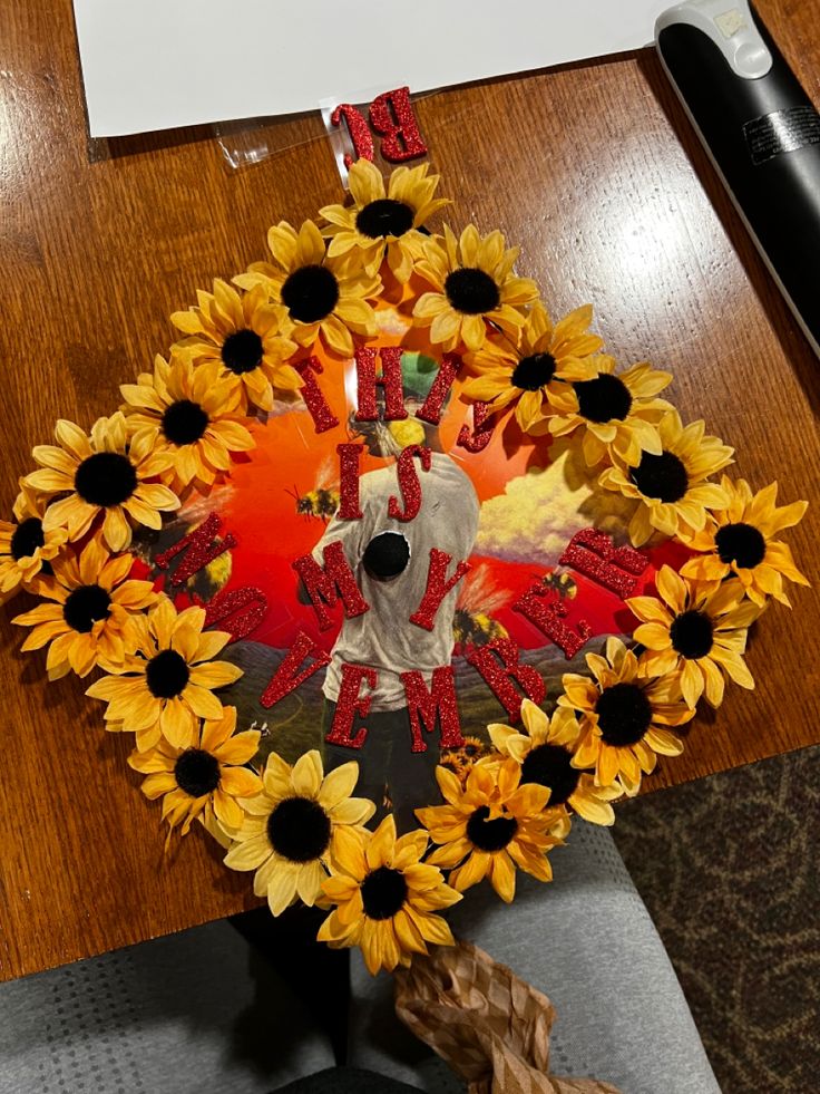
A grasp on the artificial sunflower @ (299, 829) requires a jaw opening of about 3 inches.
